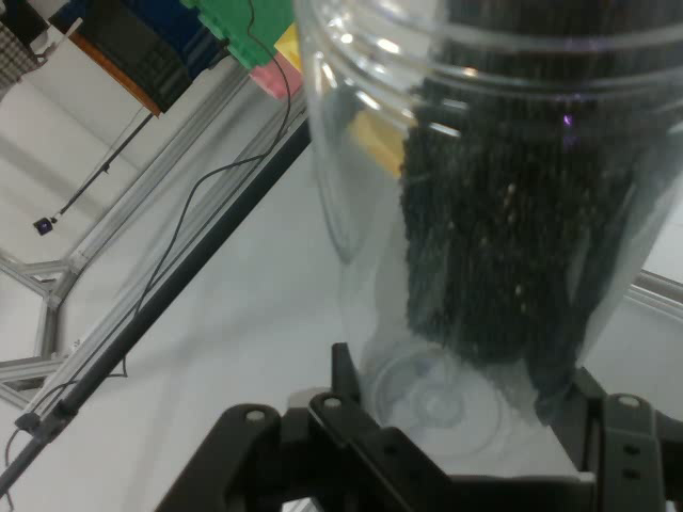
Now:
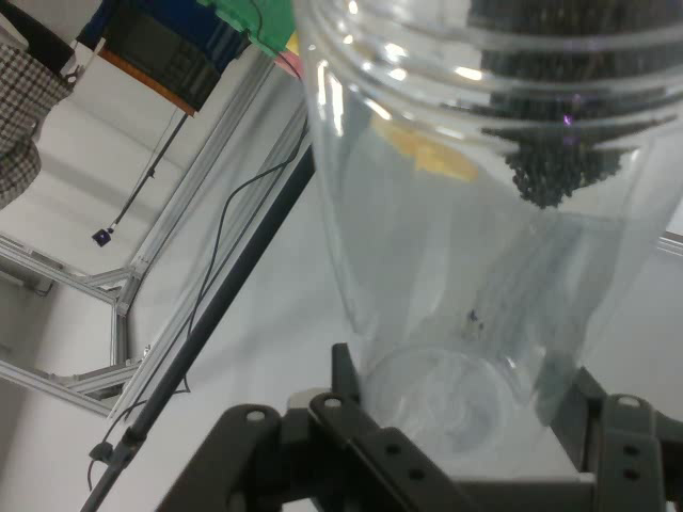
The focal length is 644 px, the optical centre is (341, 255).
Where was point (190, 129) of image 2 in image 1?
[152, 130]
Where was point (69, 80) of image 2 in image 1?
[37, 59]
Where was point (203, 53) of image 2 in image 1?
[178, 56]
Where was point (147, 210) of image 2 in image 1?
[95, 206]
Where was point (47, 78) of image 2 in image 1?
[16, 49]
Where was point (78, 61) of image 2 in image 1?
[51, 39]
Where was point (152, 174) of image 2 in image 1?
[106, 169]
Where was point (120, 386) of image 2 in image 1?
[41, 379]
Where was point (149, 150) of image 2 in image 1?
[107, 146]
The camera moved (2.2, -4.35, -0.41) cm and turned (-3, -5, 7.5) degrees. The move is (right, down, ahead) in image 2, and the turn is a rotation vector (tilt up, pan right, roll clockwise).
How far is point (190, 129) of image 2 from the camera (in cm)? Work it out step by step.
Same point in image 1: (152, 130)
Lens distortion: small
With the camera's turn undone = (152, 130) rotated by (3, 5, -7.5) degrees = (193, 120)
Parallax in y = 120 - 129 = -9 px, too small to triangulate
Estimated depth: about 313.7 cm
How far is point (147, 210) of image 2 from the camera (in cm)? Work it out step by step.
Same point in image 1: (95, 206)
Lens distortion: small
With the camera's turn undone = (95, 206) rotated by (3, 5, -7.5) degrees = (150, 202)
Parallax in y = 202 - 210 = -8 px, too small to triangulate
Estimated depth: about 316.7 cm
